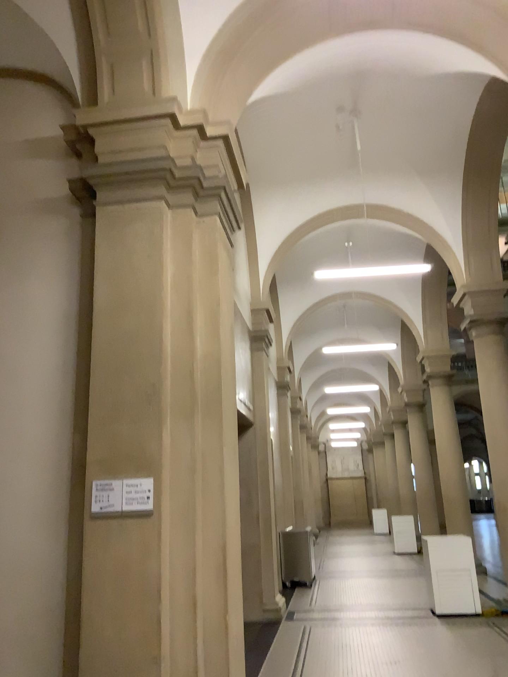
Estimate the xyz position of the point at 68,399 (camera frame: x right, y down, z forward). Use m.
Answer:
(-1.44, 0.48, 4.37)

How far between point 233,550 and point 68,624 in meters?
1.17

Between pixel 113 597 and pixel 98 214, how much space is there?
2.79 meters

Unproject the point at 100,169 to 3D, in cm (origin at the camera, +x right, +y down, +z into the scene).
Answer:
(-123, -133, 450)

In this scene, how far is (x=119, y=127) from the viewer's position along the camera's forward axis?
15.1 feet

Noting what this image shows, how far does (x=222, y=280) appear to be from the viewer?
4.81 meters

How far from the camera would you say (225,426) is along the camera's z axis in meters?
4.39

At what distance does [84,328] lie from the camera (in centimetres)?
450

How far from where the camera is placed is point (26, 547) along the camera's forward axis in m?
4.09

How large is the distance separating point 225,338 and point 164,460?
1.21 meters

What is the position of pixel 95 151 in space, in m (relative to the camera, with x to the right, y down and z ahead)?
(-1.30, -1.52, 4.61)

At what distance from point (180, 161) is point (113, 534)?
2886mm

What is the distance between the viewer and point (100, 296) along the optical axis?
425cm

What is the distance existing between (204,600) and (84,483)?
1.13 meters

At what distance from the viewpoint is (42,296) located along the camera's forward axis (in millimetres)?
4621

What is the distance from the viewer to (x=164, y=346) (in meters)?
4.12

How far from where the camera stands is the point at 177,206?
4.50 metres

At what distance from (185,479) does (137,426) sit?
0.50m
